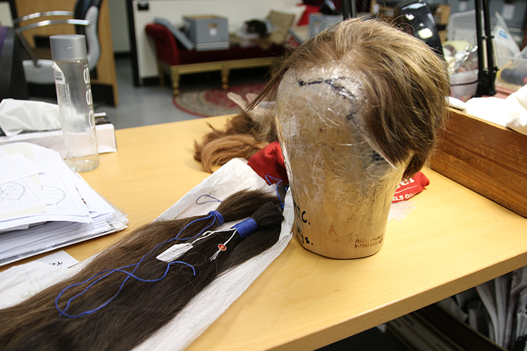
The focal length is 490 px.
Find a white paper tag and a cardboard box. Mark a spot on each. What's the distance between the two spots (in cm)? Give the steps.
White paper tag: at (174, 252), depth: about 62.4 cm
Cardboard box: at (207, 31), depth: about 332.1 cm
Difference in the image plane: about 110.2 cm
Depth difference = 332.1 - 62.4 = 269.7 cm
Distance = sqrt(difference in the image plane^2 + depth difference^2) = sqrt(110.2^2 + 269.7^2) = 291.3 cm
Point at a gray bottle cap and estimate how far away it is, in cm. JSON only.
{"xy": [68, 47], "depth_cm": 76.7}
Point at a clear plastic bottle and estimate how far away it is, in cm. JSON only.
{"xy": [74, 101], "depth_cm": 84.5}
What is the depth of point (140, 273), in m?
0.59
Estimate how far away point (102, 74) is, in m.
2.93
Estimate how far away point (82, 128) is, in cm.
86.7
